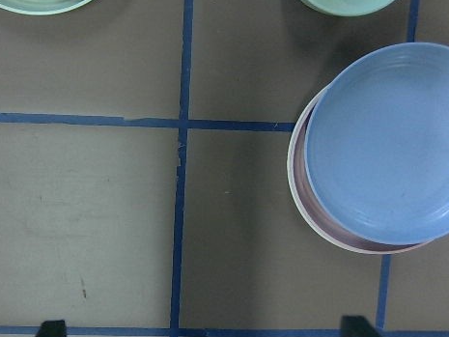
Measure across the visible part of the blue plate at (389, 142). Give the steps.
True size ≈ 19.9 cm
Edges: (388, 46), (388, 243)
Apparent size = 243 − 46 = 197 px
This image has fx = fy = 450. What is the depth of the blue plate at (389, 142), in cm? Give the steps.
Depth = focal length × true size / apparent size = 450 × 19.9 / 197 = 45.5 cm
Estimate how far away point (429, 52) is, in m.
0.427
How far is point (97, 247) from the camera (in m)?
0.501
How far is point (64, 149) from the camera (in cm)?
48.5
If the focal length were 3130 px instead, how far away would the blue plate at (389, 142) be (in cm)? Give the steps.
Depth = focal length × true size / apparent size = 3130 × 19.9 / 197 = 316.2 cm
